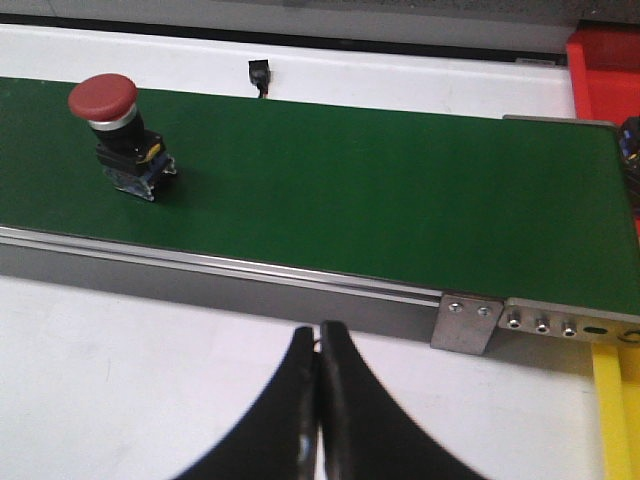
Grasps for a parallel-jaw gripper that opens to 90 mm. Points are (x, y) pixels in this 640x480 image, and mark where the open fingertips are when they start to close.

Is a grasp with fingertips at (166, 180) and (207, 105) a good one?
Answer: No

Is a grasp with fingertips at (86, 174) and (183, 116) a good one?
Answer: Yes

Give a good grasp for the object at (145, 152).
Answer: [[96, 165], [140, 103]]

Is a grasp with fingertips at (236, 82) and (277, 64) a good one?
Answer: Yes

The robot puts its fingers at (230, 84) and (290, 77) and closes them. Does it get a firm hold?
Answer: Yes

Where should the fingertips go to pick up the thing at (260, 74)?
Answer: [[240, 81], [280, 76]]

